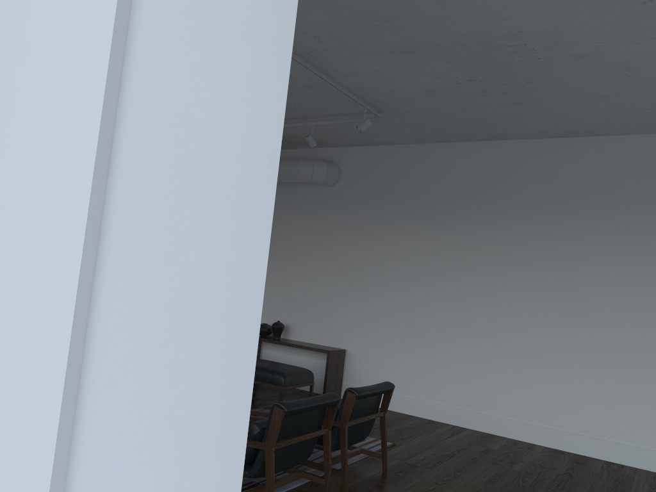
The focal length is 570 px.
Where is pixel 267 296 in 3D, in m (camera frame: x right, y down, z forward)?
(-0.84, 0.70, 7.89)

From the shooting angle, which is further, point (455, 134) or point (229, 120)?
point (455, 134)

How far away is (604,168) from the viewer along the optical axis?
19.1 feet

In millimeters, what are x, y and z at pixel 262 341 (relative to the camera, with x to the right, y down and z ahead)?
(-846, 1226, 7319)

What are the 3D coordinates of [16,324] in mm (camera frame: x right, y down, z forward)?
(-762, 192, 1389)

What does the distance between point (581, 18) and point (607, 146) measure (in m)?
2.63

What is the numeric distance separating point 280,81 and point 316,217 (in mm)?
6601

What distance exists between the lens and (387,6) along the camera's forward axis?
12.0 feet

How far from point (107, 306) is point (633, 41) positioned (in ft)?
13.4

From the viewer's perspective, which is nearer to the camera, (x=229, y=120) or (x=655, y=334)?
(x=229, y=120)

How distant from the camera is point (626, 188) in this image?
5680mm

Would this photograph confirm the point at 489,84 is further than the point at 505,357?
No

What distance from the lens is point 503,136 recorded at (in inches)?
247

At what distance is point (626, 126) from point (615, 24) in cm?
219

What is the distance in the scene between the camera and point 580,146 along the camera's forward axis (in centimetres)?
596

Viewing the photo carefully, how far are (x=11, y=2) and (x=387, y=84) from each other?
384 centimetres

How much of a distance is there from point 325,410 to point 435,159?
3.92 m

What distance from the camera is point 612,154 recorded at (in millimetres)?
5782

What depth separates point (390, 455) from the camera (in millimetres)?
4893

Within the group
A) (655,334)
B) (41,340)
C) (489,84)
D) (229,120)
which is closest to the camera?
(229,120)

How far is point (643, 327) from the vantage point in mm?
5466

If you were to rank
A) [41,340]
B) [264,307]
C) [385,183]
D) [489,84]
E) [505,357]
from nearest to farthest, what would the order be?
[41,340] < [489,84] < [505,357] < [385,183] < [264,307]

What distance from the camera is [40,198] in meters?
1.40
